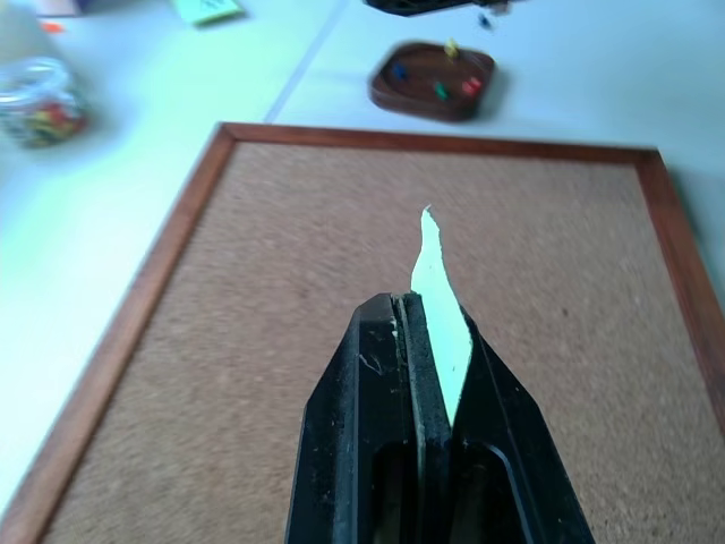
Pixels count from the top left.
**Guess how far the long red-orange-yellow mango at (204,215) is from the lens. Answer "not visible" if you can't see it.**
not visible

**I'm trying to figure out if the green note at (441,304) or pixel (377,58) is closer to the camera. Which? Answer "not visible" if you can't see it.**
The green note at (441,304)

